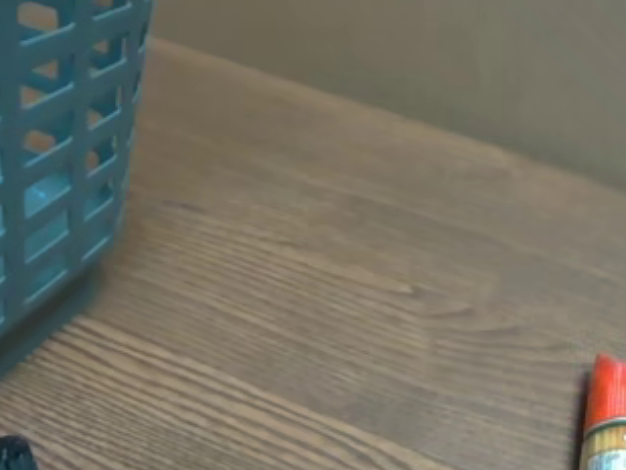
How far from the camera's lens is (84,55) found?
25.2 cm

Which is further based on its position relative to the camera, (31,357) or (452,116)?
(452,116)

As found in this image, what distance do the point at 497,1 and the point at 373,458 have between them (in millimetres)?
414

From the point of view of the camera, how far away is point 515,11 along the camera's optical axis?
54.7 centimetres

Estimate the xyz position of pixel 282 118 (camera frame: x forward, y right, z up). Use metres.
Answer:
(0.577, -0.024, 0.101)

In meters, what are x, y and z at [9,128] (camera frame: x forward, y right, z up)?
(0.227, -0.099, 0.035)

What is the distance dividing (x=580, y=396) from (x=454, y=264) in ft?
0.399

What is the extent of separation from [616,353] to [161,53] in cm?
49.6

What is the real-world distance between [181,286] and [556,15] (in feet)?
1.256

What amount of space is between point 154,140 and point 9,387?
0.820 feet

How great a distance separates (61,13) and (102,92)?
0.039 m

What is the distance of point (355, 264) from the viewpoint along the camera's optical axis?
0.417 m

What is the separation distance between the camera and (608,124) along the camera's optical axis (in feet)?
1.823

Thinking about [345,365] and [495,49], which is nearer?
[345,365]

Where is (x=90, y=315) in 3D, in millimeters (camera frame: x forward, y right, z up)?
(349, -113, -41)

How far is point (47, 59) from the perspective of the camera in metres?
0.232

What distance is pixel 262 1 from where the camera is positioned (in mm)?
638

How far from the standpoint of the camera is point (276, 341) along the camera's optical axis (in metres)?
0.352

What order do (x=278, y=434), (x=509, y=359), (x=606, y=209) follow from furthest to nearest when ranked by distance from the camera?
(x=606, y=209) > (x=509, y=359) > (x=278, y=434)

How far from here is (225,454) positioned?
0.289 metres

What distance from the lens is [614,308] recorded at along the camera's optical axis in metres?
0.418

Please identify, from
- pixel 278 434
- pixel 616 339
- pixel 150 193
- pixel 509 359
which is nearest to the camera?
pixel 278 434

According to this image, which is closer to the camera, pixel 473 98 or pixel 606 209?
pixel 606 209
